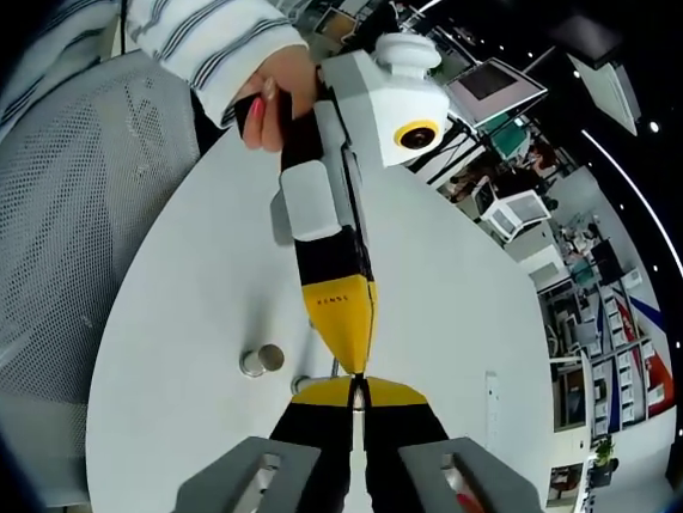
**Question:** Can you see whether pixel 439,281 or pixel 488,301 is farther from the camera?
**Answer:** pixel 488,301

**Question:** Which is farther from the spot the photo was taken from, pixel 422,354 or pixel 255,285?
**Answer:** pixel 422,354

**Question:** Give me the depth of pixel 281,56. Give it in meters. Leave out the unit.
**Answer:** 0.117

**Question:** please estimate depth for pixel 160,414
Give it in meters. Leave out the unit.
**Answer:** 0.139

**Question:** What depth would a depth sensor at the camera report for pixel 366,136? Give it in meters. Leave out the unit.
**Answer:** 0.132

